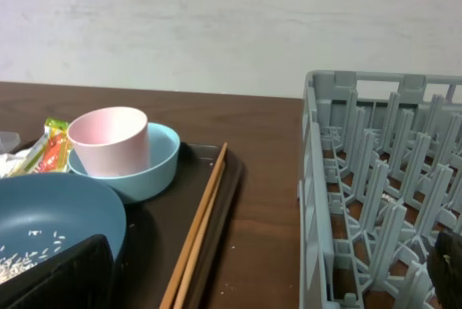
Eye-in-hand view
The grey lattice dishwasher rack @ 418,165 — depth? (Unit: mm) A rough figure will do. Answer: It's about 328 mm away.
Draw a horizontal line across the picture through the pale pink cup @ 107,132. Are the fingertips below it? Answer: Yes.
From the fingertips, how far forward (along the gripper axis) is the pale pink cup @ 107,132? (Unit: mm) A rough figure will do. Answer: Still 247 mm.
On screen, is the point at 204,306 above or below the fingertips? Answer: In the picture, the point at 204,306 is below the fingertips.
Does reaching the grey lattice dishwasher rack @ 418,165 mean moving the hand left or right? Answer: Right for the grey lattice dishwasher rack @ 418,165.
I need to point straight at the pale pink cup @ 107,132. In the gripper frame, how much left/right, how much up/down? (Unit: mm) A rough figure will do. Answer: It's 172 mm left and 64 mm down in the gripper's frame.
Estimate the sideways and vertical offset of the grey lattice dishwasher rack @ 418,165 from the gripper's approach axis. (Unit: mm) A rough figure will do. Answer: Shift 154 mm right and 87 mm down.
